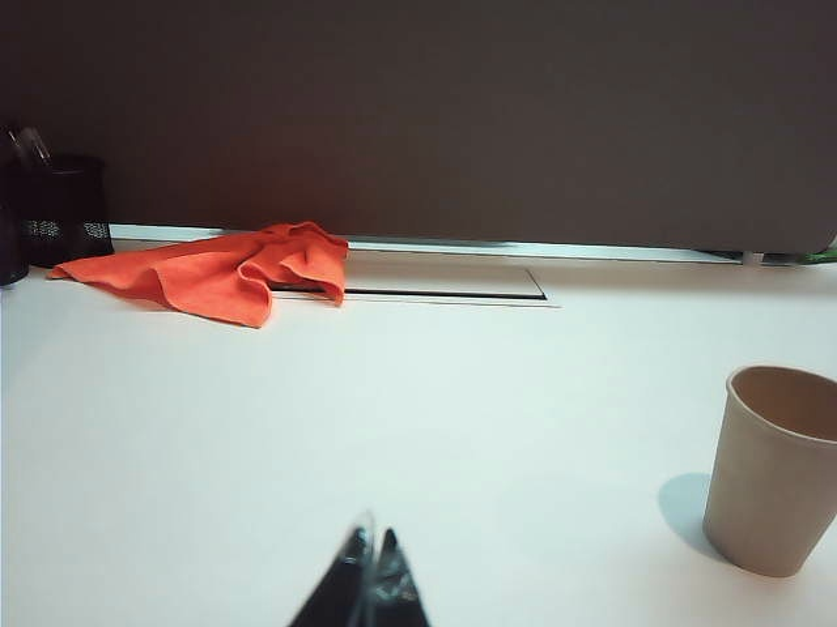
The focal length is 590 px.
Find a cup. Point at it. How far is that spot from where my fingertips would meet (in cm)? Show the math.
Where the fingertips would meet: at (371, 552), depth ~ 9.5 cm
Cup: at (774, 468), depth ~ 28.5 cm
Ahead = object depth - fingertip depth = 28.5 - 9.5 = 19.0 cm
Right of the fingertips ~ 17.4 cm
Down from the fingertips ~ 3.6 cm
Distance = sqrt(ahead**2 + right**2 + down**2) = sqrt(19.0**2 + 17.4**2 + 3.6**2) = 26.0 cm
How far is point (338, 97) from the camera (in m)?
0.63
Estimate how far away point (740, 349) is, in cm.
55.8
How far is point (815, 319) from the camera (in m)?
0.64
